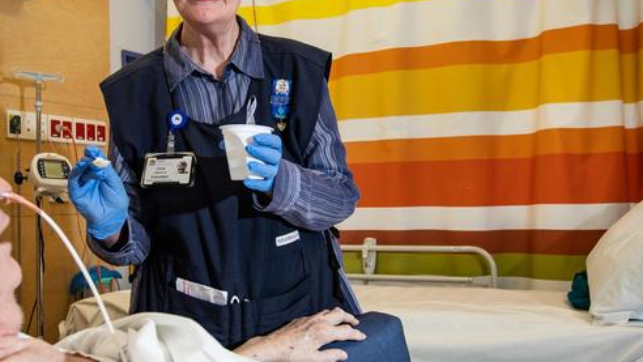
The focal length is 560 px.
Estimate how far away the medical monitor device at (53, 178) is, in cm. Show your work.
Opposite edges: (52, 152), (52, 197)
Physical span ≈ 19.9 cm
Span in the image = 197 - 152 = 45 px
Distance from the camera = focal length * physical span / span in the image = 560 * 19.9 / 45 = 247.6 cm
